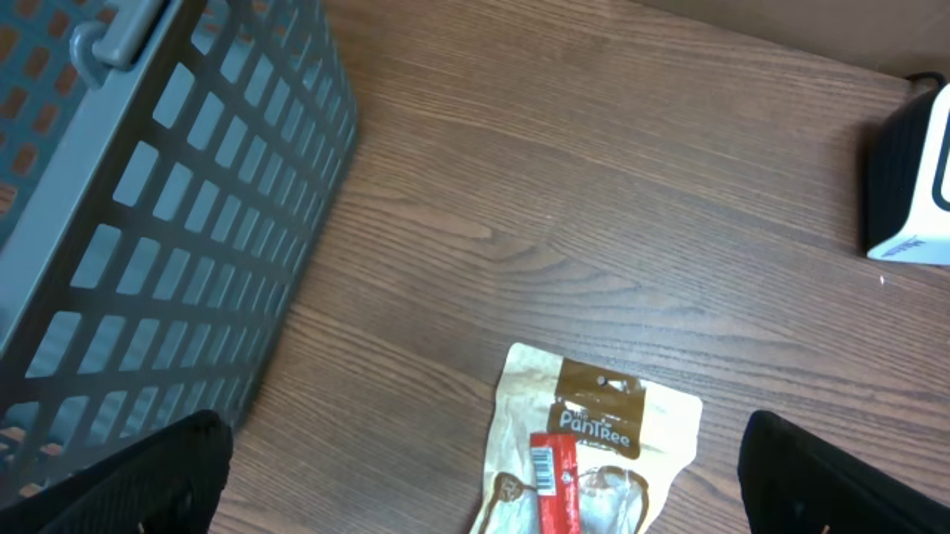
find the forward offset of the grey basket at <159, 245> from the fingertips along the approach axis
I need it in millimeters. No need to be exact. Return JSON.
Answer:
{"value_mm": 127}
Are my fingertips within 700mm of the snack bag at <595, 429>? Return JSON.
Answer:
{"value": true}
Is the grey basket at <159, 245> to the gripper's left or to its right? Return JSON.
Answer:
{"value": "left"}
